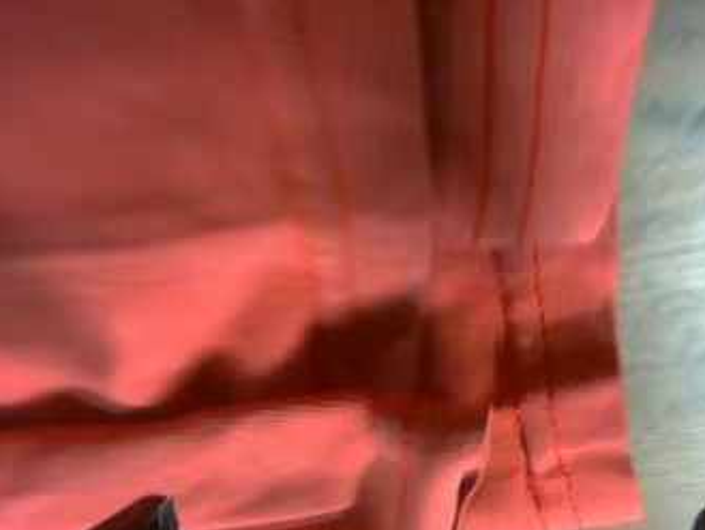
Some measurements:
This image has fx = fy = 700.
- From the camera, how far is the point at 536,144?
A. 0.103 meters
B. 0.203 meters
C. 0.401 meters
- A.
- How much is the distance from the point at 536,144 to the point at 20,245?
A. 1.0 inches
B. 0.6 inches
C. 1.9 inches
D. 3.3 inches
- D.
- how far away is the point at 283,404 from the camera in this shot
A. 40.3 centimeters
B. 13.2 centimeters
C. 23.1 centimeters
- B.
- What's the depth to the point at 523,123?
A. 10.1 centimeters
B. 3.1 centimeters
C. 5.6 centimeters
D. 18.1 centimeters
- A.
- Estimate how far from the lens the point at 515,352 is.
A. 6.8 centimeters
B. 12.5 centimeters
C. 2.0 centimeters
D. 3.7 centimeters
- B.
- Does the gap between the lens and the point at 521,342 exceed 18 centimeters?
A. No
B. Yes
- A.
